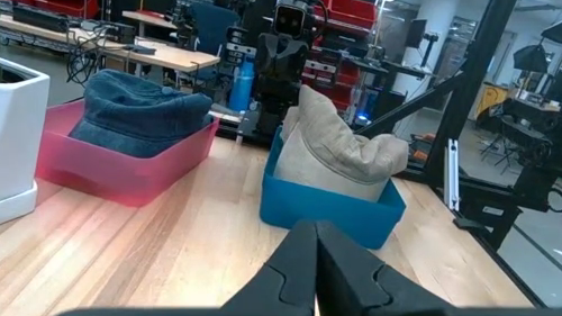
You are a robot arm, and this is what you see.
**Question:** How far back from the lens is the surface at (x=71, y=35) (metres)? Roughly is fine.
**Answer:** 1.94 metres

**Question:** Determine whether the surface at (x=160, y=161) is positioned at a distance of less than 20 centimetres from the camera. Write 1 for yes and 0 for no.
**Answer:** 0

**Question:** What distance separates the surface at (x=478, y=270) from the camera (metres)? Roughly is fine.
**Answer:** 0.49 metres

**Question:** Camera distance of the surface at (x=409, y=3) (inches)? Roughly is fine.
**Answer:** 178 inches

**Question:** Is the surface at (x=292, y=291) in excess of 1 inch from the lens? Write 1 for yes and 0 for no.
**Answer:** 1

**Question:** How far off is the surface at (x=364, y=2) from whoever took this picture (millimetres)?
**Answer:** 4575 millimetres

